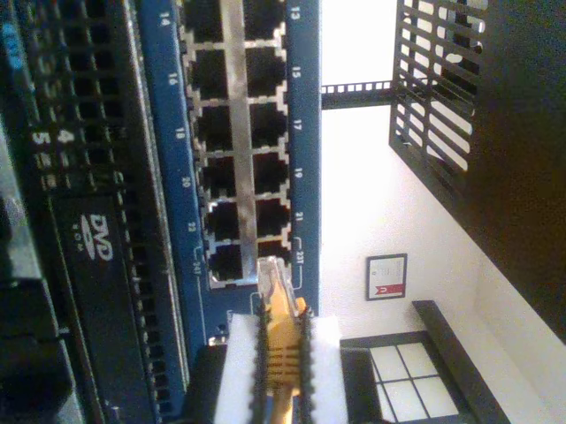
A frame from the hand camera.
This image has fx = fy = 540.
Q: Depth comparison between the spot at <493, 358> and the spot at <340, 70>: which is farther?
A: I think the spot at <493, 358>.
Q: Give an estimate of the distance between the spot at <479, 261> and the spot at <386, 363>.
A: Looks like 4.6 feet.
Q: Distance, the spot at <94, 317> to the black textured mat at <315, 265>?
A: The camera can't see the black textured mat from here.
